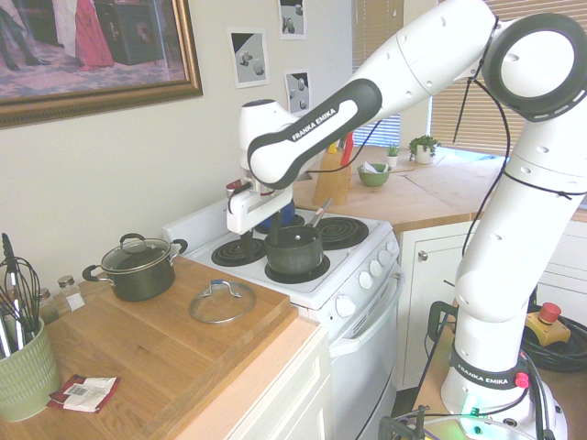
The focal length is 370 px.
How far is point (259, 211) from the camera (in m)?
0.79
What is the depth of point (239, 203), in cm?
73.4
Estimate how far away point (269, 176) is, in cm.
62.6
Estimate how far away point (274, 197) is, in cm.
82.9
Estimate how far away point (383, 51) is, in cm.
54.6
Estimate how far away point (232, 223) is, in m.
0.75
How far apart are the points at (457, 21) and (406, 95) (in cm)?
11.0
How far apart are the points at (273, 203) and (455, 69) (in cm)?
45.1
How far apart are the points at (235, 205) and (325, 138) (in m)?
0.25
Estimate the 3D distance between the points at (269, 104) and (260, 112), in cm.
2.2
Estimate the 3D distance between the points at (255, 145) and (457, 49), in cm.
33.2
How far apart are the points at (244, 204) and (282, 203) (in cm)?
13.9
